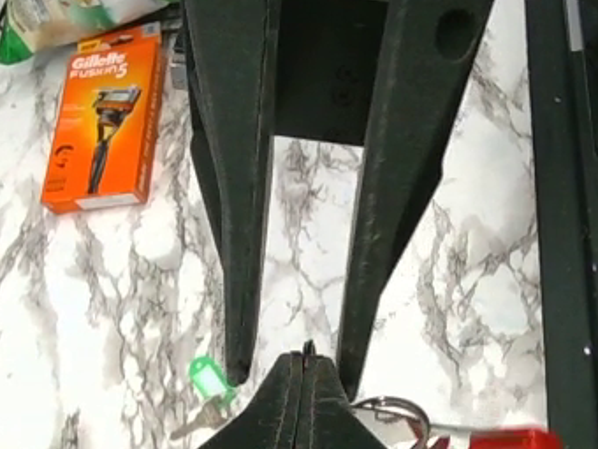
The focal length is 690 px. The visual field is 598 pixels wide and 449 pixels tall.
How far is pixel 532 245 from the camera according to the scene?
0.529m

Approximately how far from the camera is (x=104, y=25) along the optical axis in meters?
0.738

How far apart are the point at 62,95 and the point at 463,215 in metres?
0.454

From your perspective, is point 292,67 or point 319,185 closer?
point 292,67

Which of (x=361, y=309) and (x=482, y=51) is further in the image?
(x=482, y=51)

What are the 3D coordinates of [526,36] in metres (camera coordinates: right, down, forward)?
(0.206, -0.169, 0.625)

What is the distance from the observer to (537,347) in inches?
19.30

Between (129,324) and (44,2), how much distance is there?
346mm

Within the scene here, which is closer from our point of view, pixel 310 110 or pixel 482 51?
pixel 310 110

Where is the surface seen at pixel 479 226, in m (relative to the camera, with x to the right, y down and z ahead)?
(0.145, 0.002, 0.549)

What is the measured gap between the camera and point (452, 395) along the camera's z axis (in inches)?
19.35

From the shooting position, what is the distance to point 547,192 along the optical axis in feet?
1.799

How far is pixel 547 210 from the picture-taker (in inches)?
21.34

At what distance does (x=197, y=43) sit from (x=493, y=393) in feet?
1.350

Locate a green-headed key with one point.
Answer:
(204,377)

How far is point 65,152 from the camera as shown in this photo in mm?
687

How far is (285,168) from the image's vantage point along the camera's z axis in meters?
0.631

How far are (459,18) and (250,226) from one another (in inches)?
2.31
